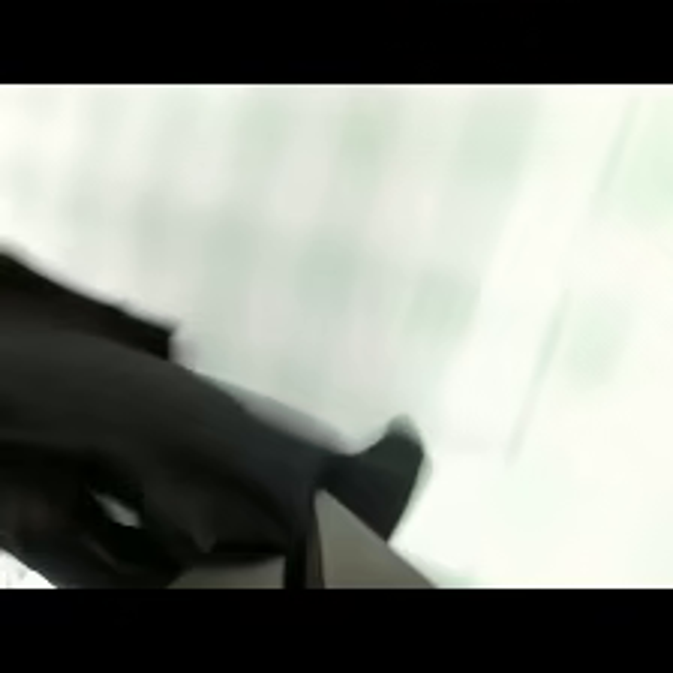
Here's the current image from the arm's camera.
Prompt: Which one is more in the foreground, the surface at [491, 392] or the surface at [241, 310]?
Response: The surface at [491, 392].

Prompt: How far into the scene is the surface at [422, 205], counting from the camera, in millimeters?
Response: 384 mm.

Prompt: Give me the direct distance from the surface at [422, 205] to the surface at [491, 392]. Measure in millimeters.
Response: 110 mm.

